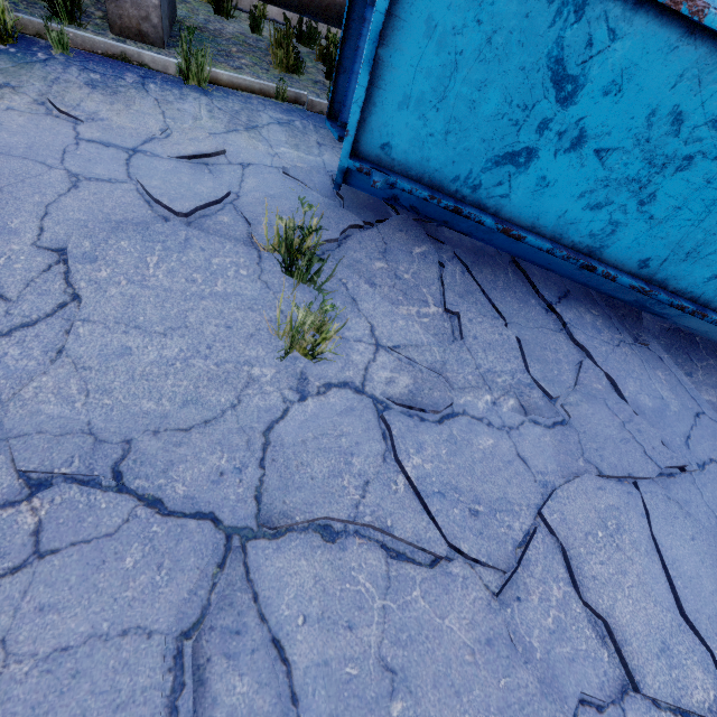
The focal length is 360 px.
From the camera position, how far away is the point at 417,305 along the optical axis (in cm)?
291

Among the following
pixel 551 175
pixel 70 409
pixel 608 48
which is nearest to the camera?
pixel 70 409

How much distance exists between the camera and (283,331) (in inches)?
88.1

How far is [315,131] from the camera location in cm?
437

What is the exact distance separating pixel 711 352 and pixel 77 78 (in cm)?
700

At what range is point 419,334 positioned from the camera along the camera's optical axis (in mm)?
2740

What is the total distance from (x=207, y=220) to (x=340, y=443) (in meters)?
2.06

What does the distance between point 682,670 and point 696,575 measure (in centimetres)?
59

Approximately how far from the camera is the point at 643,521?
226 centimetres

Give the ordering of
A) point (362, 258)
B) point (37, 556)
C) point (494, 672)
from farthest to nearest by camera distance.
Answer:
1. point (362, 258)
2. point (494, 672)
3. point (37, 556)

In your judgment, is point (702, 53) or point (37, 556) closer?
point (37, 556)

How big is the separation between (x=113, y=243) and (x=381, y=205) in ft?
7.99

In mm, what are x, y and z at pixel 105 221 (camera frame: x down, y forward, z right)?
(-951, 2484, -1751)

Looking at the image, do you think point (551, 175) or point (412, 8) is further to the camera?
point (551, 175)

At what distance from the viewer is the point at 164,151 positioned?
3182 millimetres

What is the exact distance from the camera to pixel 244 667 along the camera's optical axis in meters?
1.32

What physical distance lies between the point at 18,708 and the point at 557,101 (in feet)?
11.8

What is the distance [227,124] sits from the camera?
383cm

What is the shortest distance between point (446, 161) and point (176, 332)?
7.04 ft

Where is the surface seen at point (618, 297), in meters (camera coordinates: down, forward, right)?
(-0.56, 3.30, 2.40)

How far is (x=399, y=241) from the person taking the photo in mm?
3287

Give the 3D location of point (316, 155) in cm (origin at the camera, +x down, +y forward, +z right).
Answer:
(-227, 401, -47)

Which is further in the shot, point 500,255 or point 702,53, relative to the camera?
point 500,255
